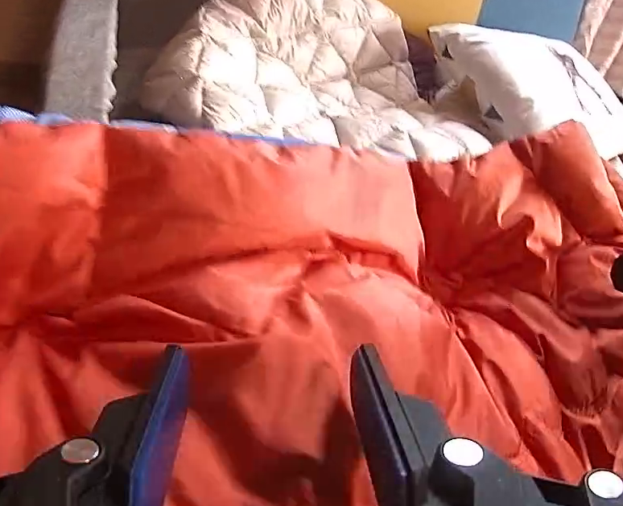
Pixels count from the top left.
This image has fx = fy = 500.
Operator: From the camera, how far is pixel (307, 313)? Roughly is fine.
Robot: Pixel (307, 313) lies at roughly 15 centimetres from the camera.
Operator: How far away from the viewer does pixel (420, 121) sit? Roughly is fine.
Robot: Seen from the camera, pixel (420, 121) lies at a depth of 72 centimetres.
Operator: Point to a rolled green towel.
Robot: The camera can't see the rolled green towel from here.
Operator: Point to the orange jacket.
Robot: (104, 262)
